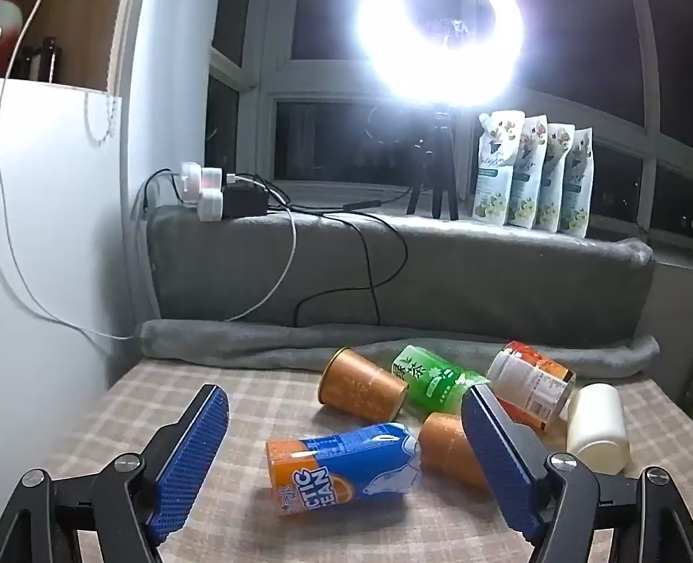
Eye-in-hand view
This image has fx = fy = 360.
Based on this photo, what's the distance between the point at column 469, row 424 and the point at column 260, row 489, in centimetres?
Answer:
25.4
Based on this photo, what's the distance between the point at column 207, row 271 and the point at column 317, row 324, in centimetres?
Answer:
17.9
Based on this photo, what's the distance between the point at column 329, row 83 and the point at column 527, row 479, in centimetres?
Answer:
125.7
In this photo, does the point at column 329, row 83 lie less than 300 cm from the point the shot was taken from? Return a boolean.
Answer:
True
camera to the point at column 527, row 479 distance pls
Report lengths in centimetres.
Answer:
6.8
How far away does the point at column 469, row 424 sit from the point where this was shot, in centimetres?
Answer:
10.4
